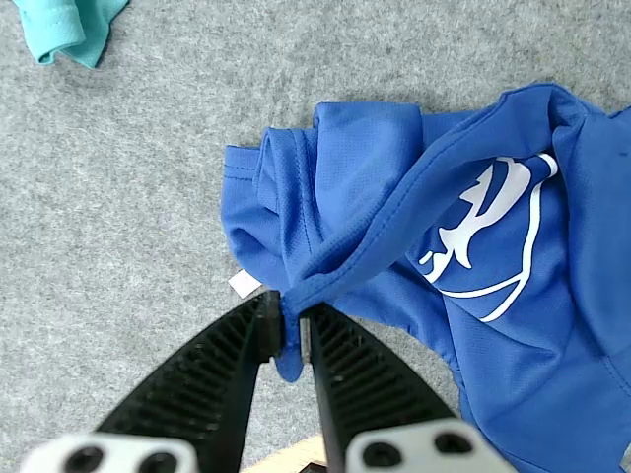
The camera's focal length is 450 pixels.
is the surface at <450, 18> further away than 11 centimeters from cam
yes
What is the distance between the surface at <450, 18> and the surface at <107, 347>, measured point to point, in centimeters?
27.3 centimeters
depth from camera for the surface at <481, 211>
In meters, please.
About 0.222 meters.
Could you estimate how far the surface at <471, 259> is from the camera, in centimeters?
That's 22.6 centimeters.
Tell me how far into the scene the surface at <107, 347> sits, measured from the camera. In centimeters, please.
The camera is 27.6 centimeters from the surface at <107, 347>.
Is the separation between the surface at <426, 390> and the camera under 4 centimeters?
no
